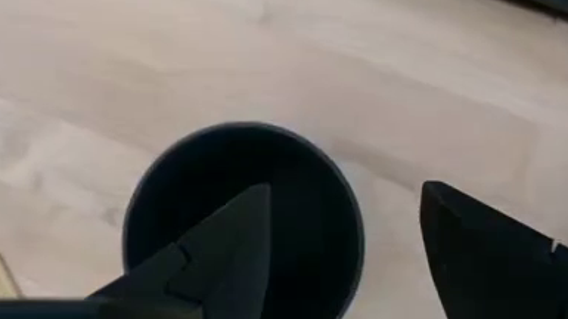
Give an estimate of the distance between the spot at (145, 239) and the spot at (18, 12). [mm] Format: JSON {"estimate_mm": 220}
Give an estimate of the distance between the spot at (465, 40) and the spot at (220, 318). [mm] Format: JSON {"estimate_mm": 254}
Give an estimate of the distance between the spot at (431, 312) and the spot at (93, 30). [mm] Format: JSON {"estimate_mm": 260}
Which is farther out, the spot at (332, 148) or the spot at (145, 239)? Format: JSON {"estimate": "spot at (332, 148)"}
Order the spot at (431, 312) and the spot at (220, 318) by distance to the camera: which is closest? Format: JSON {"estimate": "spot at (220, 318)"}
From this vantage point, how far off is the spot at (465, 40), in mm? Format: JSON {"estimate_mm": 273}
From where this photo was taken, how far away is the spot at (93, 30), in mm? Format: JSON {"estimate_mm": 292}
